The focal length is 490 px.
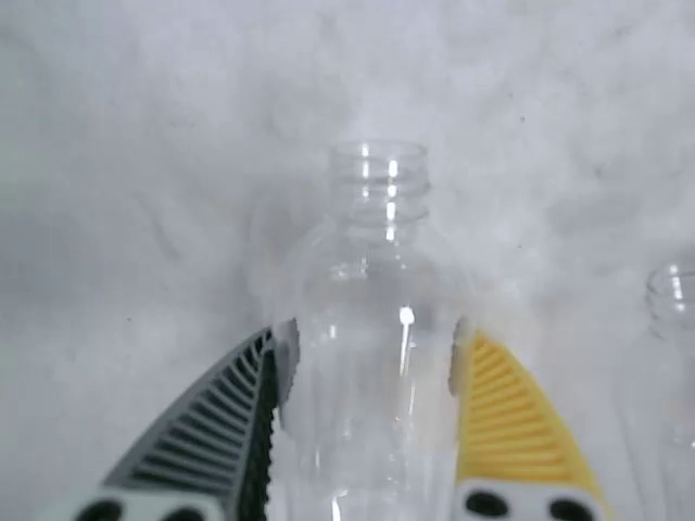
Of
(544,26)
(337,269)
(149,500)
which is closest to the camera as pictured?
(149,500)

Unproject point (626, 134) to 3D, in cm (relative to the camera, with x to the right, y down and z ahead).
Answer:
(6.5, -3.0, 11.5)

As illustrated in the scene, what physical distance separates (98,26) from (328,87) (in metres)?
0.05

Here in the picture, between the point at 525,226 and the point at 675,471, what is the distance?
0.335 ft

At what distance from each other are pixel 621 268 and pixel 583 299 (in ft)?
0.04

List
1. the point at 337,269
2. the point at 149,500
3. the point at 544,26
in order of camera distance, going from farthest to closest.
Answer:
the point at 337,269 → the point at 544,26 → the point at 149,500

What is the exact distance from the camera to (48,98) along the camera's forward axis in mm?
110

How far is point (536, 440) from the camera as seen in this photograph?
0.331ft

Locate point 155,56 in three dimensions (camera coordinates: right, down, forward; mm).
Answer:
(-42, -45, 108)

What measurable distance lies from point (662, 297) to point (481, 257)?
0.05m

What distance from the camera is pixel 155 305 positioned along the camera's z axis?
0.13m

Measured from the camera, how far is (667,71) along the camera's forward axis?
0.361ft

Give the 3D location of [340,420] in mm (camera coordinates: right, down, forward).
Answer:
(-2, 45, 139)

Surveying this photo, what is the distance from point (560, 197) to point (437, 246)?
0.106ft

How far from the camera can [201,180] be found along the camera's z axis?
0.384 ft

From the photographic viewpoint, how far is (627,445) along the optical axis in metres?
0.14

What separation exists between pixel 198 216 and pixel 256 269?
0.02m

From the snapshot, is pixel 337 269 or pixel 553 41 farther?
pixel 337 269

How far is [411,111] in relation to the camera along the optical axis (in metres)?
0.11

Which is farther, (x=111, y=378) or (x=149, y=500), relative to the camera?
(x=111, y=378)

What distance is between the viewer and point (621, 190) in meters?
0.12

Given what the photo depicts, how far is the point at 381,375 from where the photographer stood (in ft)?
0.45

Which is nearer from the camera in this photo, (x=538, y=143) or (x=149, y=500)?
(x=149, y=500)
